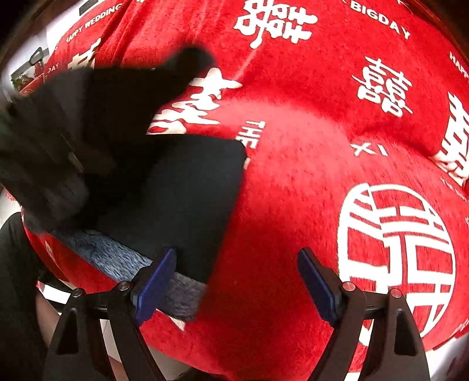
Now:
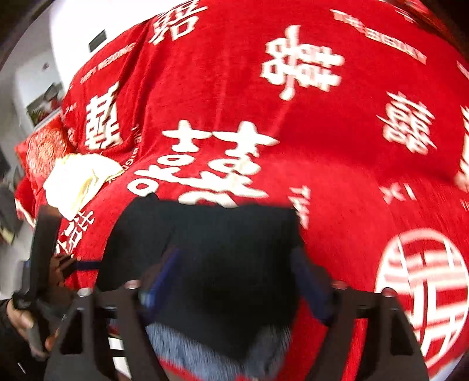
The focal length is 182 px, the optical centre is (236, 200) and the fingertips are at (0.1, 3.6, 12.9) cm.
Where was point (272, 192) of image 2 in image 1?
[225, 122]
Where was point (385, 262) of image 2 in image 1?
[351, 201]
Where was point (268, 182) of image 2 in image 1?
[223, 116]
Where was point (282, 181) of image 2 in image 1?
[239, 116]
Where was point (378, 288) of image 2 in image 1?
[342, 225]
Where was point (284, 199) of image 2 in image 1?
[236, 127]
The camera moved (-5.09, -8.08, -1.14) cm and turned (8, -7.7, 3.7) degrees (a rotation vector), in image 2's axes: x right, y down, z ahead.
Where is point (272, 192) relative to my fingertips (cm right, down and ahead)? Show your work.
In image 1: (225, 122)
Lens distortion: too large to triangulate
Depth ≈ 32.9 cm
Right of the camera = (x − centre x) × depth / focal length = (272 − 236) × 32.9 / 182 = 6.5 cm
Down from the camera = (y − centre y) × depth / focal length = (192 − 200) × 32.9 / 182 = -1.4 cm
From the fingertips = (right, down, depth) − fingertips = (6.5, -1.4, 32.9) − (0.1, 3.6, 12.9) = (6.4, -5.0, 20.0) cm
Would the fingertips close on that exact spot? no
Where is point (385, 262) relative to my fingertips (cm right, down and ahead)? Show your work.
In image 1: (351, 201)
Lens distortion: too large to triangulate
Depth ≈ 19.6 cm
Right of the camera ≈ 23.1 cm
Down from the camera ≈ 9.6 cm
From the fingertips = (right, down, depth) − fingertips = (23.1, 9.6, 19.6) − (0.1, 3.6, 12.9) = (23.0, 6.0, 6.7) cm
Would the fingertips close on that exact spot? no
